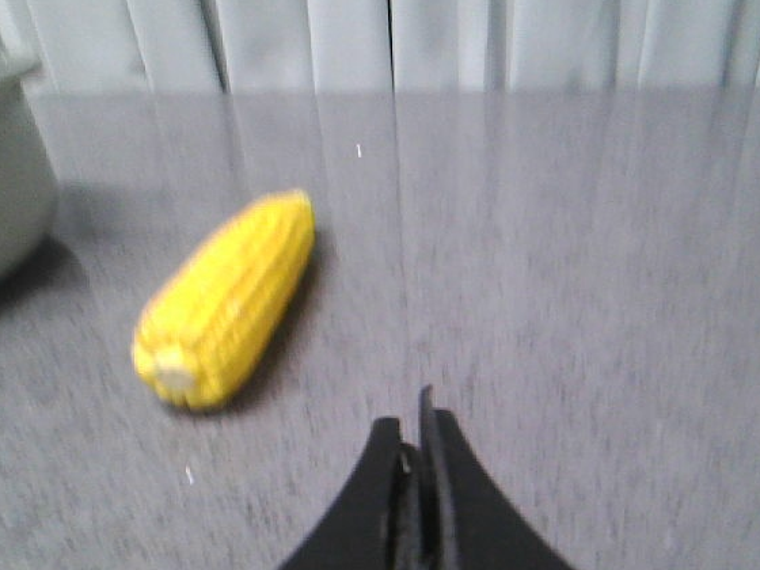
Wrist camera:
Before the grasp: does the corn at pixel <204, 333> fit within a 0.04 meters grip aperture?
No.
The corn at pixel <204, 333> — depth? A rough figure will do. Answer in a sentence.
The z-distance from the camera to the corn at pixel <204, 333> is 28 centimeters.
